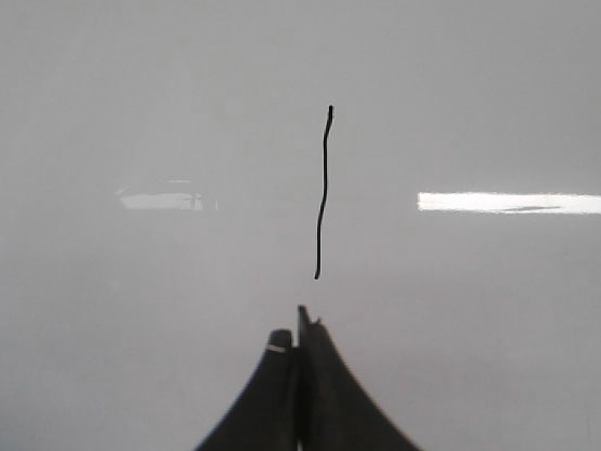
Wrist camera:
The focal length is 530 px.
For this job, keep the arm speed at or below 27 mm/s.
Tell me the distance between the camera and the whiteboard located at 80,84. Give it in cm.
48.1 cm
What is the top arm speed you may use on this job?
27 mm/s
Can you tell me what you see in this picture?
A single wavy, roughly vertical black line is marked on a glossy white surface with bright light reflections, and a blurry dark gripper shows at the bottom.
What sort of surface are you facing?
I'm facing a smooth, shiny white surface that looks like a whiteboard.
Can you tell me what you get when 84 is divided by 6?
Dividing 84 by 6 gives 14.
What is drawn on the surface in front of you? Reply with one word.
Line
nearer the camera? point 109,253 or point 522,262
point 522,262
